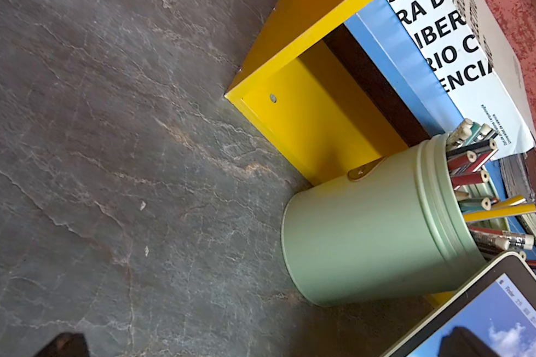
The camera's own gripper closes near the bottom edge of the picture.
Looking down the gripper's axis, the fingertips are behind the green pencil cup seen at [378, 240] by 5.9 inches.
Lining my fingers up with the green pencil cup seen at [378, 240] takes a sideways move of 3.3 inches right.
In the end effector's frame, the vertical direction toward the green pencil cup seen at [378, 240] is down.
